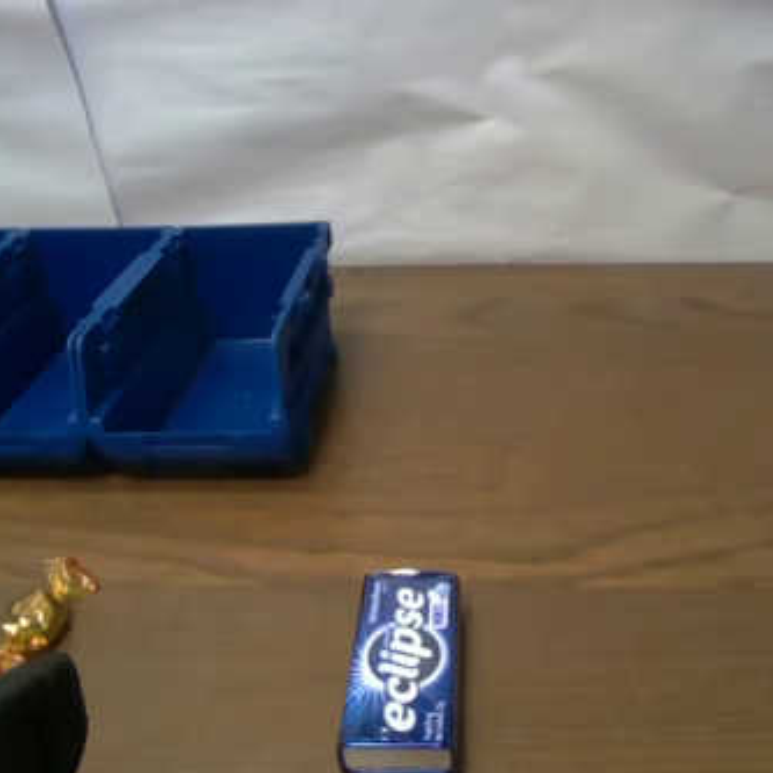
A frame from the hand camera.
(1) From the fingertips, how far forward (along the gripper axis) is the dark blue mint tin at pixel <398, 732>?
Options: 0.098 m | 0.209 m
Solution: 0.098 m
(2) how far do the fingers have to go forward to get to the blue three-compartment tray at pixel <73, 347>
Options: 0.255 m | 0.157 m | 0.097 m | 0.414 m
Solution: 0.255 m
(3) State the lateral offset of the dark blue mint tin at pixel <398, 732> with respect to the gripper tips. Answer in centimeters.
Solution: left 2.0 cm
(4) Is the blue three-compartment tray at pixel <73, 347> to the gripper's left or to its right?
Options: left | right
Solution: left
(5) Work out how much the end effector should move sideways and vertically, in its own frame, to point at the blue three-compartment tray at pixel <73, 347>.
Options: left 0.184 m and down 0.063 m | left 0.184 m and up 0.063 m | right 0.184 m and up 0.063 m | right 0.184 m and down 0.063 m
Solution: left 0.184 m and down 0.063 m
